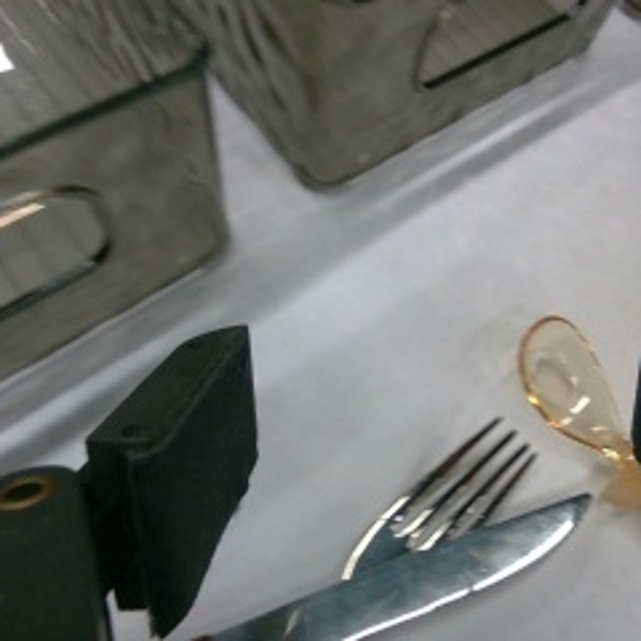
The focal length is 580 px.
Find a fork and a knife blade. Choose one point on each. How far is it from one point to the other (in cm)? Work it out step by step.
Fork: pixel (415, 527), depth ≈ 16.1 cm
Knife blade: pixel (415, 583), depth ≈ 15.4 cm
Offset in the image plane ≈ 1.3 cm
Depth offset = 16.1 - 15.4 = 0.7 cm
Straight-line distance = √(offset in the image plane² + depth offset²) = √(1.3² + 0.7²) = 1.5 cm
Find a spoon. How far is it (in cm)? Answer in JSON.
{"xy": [564, 377], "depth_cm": 18.8}
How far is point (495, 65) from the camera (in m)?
0.203
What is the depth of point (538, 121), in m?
0.230
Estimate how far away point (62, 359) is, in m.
0.162
